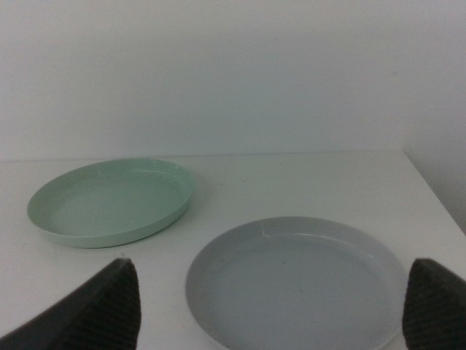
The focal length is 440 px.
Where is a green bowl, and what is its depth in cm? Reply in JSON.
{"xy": [113, 202], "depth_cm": 53.7}
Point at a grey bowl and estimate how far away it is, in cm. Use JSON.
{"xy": [296, 282], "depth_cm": 39.0}
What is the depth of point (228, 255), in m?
0.428
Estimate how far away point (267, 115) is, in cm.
63.0
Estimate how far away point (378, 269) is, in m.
0.401
